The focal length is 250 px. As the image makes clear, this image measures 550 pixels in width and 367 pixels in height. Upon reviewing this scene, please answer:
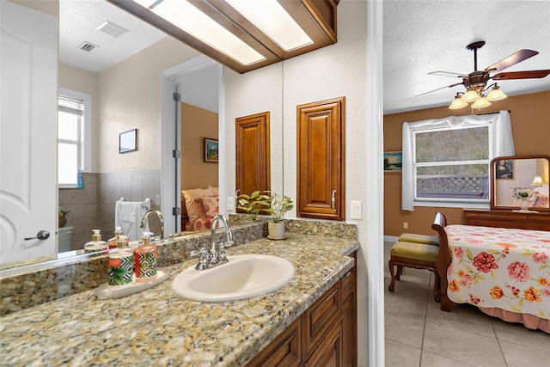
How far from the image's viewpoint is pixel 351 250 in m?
1.38

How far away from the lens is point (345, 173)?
5.15 ft

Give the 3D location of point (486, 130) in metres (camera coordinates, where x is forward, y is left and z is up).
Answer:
(4.27, -3.64, 0.91)

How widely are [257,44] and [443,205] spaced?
15.1ft

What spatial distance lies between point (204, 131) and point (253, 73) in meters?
0.73

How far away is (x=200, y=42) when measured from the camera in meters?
1.38

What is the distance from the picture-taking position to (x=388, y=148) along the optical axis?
5148 millimetres

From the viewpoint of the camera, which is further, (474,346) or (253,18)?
(474,346)

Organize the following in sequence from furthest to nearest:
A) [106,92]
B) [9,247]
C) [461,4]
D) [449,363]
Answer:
[461,4] → [449,363] → [106,92] → [9,247]

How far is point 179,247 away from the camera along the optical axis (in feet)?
3.70

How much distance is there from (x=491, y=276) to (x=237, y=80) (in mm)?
2680

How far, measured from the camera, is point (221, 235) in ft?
4.43

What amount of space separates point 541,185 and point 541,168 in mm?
261

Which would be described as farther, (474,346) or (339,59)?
(474,346)

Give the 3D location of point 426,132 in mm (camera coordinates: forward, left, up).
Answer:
(4766, -2908, 972)

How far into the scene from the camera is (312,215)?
168 cm

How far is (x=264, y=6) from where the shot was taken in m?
1.38

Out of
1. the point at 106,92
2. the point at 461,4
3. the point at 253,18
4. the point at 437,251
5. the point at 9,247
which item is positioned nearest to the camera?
the point at 9,247

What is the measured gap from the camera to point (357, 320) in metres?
1.52

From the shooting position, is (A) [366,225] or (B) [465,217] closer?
(A) [366,225]

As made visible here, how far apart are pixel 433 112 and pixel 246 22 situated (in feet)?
15.0

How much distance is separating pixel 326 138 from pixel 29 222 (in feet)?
4.74

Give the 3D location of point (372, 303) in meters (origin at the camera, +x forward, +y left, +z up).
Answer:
(1.47, -0.58, -0.71)
